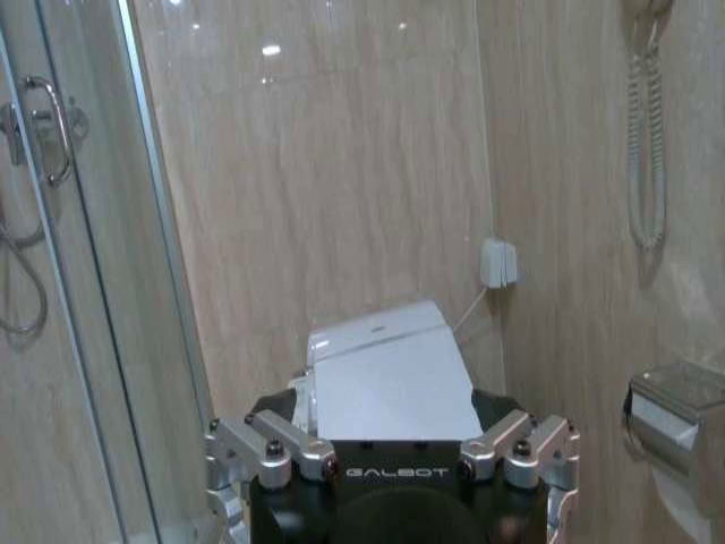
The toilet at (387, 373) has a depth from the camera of eighty-nine centimetres.
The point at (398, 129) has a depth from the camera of one hundred twenty-two centimetres.
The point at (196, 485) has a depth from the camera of one hundred twenty-two centimetres.
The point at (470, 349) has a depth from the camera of one hundred thirty-two centimetres.
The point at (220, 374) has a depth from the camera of one hundred twenty-two centimetres.
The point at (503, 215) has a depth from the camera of one hundred twenty centimetres.
